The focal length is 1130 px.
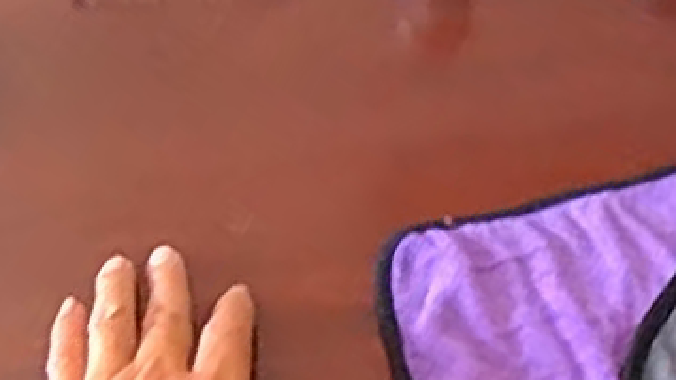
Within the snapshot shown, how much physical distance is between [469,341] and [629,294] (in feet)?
0.248

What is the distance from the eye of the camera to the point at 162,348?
0.457m

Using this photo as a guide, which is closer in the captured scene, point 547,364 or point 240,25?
point 547,364

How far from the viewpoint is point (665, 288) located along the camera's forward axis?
51.4cm

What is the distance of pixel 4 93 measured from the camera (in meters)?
0.643

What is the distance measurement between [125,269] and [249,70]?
0.251 metres

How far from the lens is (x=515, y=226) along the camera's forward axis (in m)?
0.542

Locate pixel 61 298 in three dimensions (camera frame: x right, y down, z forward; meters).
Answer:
(-0.126, 0.049, 0.510)

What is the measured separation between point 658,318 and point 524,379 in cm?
6.7

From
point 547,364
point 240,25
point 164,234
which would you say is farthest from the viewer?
point 240,25

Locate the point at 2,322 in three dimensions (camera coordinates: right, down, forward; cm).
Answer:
(-15.2, 6.0, 50.7)

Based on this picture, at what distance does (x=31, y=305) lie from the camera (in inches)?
20.09

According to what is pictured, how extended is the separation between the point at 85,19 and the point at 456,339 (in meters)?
0.361

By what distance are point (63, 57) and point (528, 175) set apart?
11.67 inches

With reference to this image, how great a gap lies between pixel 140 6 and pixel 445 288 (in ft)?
1.044

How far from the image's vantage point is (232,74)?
0.736 metres

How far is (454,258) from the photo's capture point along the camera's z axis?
0.525 metres

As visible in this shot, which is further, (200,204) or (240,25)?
(240,25)

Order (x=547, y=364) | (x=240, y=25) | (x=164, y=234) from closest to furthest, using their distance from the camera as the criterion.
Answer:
(x=547, y=364) → (x=164, y=234) → (x=240, y=25)

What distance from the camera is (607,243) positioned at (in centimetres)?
53.3

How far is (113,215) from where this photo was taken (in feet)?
1.784

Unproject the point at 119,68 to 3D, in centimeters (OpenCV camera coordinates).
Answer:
(-14.1, -7.8, 72.1)
